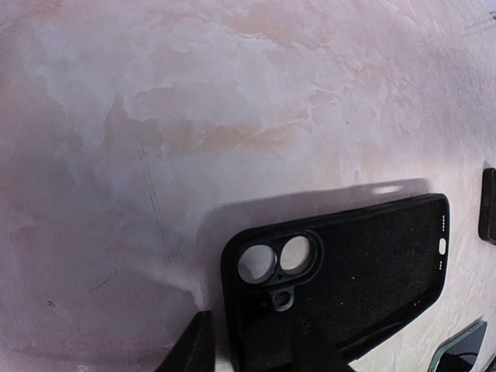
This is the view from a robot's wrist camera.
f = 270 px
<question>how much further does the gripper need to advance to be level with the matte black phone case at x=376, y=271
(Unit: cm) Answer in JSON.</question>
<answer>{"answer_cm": 3.3}</answer>
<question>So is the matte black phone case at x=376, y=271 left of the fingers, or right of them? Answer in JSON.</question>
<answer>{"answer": "right"}</answer>
